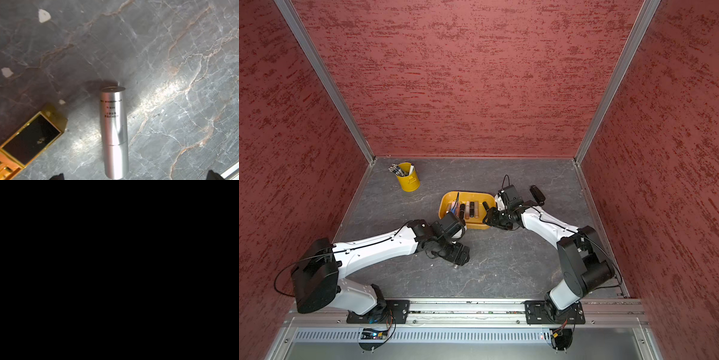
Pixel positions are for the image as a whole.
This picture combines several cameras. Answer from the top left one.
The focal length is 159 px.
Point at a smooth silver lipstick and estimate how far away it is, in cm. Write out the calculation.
Location: (114, 132)
Edge pixels: (101, 132), (127, 131)
Size in the image = sqrt((127 - 101)^2 + (132 - 131)^2) = 26 px
Real size: about 2.3 cm
Depth = focal length * real size / size in the image = 159 * 2.3 / 26 = 14.1 cm
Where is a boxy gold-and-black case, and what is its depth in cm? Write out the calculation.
Location: (13, 152)
Edge pixels: (2, 144), (23, 168)
Size in the image = sqrt((23 - 2)^2 + (168 - 144)^2) = 32 px
Real size: about 2.2 cm
Depth = focal length * real size / size in the image = 159 * 2.2 / 32 = 10.9 cm
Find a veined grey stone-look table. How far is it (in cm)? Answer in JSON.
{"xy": [204, 49], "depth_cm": 16.4}
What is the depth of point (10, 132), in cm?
13.1
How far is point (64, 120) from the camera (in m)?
0.13
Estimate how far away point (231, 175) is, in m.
0.22
